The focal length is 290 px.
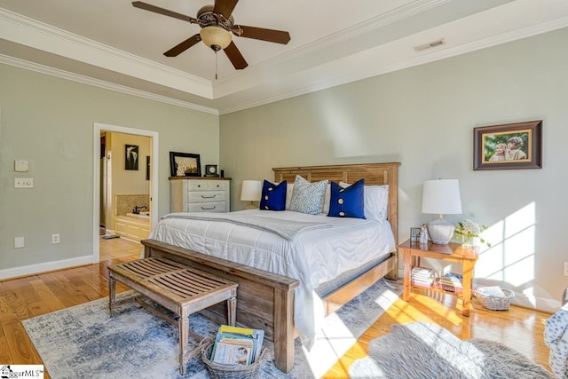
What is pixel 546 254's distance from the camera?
2.55 metres

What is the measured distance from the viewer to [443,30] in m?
2.63

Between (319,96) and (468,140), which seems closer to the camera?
(468,140)

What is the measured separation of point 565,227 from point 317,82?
10.1 feet

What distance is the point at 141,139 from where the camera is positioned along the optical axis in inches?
277

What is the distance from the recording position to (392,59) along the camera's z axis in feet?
10.8

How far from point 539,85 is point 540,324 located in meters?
2.05

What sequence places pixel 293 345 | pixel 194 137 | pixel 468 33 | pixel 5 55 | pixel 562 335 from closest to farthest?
pixel 562 335, pixel 293 345, pixel 468 33, pixel 5 55, pixel 194 137

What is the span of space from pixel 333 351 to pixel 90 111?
4.22 meters

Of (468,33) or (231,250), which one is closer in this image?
(231,250)

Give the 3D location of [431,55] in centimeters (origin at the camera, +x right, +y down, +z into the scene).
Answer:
(161, -146, 311)

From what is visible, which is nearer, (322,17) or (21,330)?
(21,330)

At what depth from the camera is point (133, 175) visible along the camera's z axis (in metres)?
6.95

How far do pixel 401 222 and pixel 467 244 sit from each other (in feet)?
2.38

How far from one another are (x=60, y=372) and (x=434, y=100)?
3.89 meters

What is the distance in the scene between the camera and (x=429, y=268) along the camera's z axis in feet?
10.5

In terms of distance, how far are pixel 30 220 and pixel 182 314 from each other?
10.3 ft

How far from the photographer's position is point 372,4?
2646 mm

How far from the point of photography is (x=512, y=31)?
2.65 meters

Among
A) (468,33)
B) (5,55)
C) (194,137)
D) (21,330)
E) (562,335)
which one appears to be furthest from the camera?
(194,137)

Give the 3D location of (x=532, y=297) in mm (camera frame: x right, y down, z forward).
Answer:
(2254, 984, 2604)

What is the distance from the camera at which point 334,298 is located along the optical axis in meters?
2.11

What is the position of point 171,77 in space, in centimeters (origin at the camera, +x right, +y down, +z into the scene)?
(-165, -164, 421)
